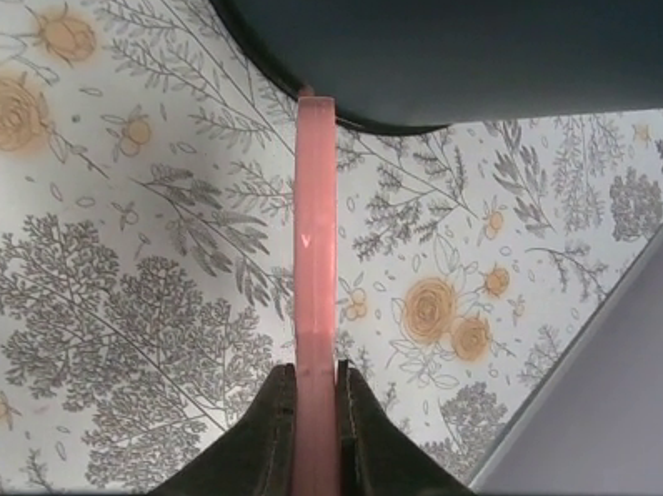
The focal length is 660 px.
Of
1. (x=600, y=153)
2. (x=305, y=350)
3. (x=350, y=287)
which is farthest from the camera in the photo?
(x=600, y=153)

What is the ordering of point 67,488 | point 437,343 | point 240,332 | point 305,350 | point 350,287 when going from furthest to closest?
point 437,343 > point 350,287 > point 240,332 > point 67,488 > point 305,350

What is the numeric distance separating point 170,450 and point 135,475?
0.019 metres

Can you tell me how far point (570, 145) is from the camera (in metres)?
0.429

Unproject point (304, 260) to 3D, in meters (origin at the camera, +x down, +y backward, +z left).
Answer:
(0.003, -0.146, 0.006)

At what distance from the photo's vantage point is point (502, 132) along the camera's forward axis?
0.395 metres

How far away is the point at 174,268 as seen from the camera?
0.297m

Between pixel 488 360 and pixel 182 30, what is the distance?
0.867 ft

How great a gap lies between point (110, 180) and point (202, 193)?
41mm

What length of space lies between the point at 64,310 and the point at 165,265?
48mm

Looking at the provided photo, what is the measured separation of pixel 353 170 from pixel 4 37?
16.8cm

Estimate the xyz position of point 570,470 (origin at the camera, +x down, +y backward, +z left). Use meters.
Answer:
(0.154, -0.442, -0.165)

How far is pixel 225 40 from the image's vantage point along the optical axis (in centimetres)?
29.9

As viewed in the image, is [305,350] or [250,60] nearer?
[305,350]

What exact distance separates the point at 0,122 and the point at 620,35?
0.717 feet

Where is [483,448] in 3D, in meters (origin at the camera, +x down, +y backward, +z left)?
(0.132, -0.422, -0.100)

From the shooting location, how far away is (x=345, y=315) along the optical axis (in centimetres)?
35.0

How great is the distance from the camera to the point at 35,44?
0.846 feet

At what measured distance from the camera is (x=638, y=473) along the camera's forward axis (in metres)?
0.415

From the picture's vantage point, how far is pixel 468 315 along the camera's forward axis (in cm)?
39.9

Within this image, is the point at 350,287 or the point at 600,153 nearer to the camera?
the point at 350,287

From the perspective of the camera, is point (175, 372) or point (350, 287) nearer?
point (175, 372)

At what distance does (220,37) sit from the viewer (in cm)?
29.7
